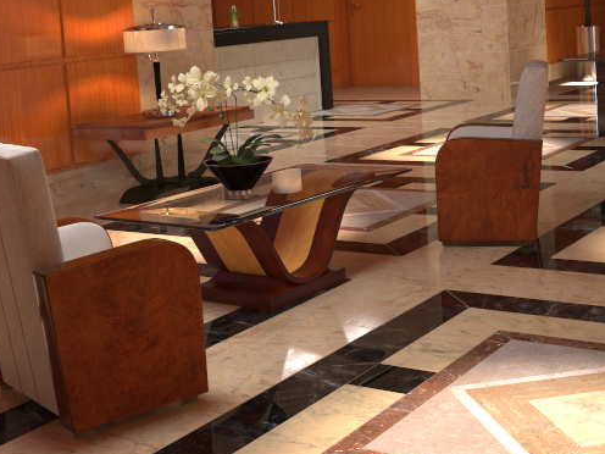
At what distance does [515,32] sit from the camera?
45.9ft

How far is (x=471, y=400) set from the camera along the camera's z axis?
3.74 m

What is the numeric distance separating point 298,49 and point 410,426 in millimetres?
10142

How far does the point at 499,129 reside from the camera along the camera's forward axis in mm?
6328

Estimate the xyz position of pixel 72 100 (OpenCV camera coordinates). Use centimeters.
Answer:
(-171, -94, 796)

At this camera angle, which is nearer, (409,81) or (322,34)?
(322,34)

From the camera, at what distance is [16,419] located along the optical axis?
150 inches

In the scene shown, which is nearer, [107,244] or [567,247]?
[107,244]

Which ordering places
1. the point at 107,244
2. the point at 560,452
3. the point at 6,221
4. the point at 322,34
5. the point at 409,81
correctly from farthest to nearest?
1. the point at 409,81
2. the point at 322,34
3. the point at 107,244
4. the point at 6,221
5. the point at 560,452

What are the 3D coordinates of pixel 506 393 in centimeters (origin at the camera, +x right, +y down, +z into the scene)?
(70, 56, 379)

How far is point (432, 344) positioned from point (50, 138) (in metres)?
4.33

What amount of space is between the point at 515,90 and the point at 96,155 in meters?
7.39

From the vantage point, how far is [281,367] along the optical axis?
418cm

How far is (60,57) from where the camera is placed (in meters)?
7.85

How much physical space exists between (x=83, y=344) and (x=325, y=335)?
1305mm

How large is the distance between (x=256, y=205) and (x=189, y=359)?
1.18 m

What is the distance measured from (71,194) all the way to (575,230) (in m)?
3.80

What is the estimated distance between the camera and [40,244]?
3478mm

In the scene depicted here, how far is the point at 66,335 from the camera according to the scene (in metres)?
3.47

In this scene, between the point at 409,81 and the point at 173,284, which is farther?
the point at 409,81

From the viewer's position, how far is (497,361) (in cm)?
411

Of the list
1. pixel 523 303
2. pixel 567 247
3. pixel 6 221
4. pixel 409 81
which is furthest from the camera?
pixel 409 81

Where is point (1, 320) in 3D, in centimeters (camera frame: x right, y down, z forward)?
(-106, 33, 385)
